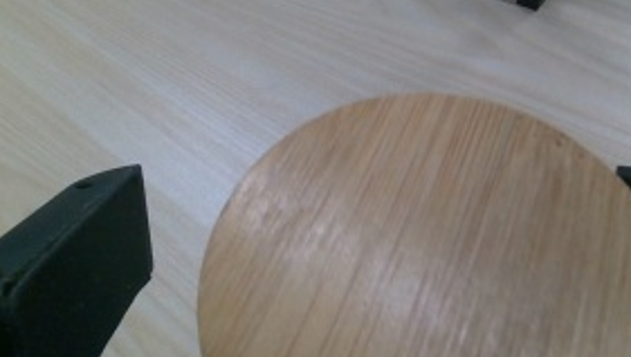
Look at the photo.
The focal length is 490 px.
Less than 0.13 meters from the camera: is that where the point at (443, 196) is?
yes
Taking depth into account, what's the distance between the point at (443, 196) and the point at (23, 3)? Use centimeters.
26.9
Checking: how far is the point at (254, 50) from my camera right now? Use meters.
0.219
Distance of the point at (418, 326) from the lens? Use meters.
0.067
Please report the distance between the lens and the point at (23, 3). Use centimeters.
25.7
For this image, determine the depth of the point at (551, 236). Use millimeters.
71
